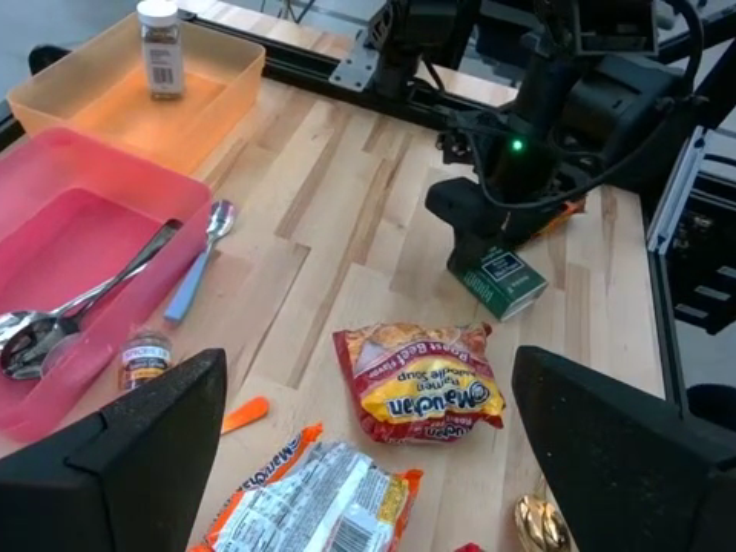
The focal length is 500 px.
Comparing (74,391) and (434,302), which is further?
(434,302)

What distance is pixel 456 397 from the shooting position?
0.38m

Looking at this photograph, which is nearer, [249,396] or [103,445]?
[103,445]

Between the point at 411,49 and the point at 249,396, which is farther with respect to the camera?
the point at 411,49

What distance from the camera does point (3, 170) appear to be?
1.394ft

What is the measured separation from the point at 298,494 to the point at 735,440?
294mm

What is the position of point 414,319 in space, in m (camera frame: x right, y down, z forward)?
(0.043, 0.042, 0.480)

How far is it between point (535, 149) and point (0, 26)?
284.2 cm

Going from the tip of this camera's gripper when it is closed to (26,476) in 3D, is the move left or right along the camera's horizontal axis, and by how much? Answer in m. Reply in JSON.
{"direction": "left", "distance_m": 0.040}

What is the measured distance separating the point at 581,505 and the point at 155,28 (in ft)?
2.08

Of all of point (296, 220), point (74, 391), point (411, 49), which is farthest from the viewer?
point (411, 49)

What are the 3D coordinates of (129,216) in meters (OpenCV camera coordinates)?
(-0.244, -0.061, 0.489)

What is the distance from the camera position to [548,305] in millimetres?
525

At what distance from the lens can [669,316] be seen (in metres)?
0.55

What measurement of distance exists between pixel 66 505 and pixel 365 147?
24.38 inches

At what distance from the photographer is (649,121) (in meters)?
0.35

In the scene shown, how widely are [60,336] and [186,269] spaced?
0.12 meters

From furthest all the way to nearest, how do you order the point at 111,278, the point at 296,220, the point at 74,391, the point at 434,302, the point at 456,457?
the point at 296,220, the point at 434,302, the point at 111,278, the point at 456,457, the point at 74,391

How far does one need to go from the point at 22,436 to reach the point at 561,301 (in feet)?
1.62

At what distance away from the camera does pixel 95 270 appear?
0.44m

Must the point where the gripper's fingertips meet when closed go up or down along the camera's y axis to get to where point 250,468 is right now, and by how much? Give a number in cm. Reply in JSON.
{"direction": "down", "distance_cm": 12.3}

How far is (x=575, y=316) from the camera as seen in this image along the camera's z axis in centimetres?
52.4

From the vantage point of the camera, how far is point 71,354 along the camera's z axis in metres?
0.32

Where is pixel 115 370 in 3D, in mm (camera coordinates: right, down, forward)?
(-203, 76, 382)

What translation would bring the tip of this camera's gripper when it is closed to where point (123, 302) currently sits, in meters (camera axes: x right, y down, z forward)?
(-0.188, 0.000, 0.255)

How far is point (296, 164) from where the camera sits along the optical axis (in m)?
0.59

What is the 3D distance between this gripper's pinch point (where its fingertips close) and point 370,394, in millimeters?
282
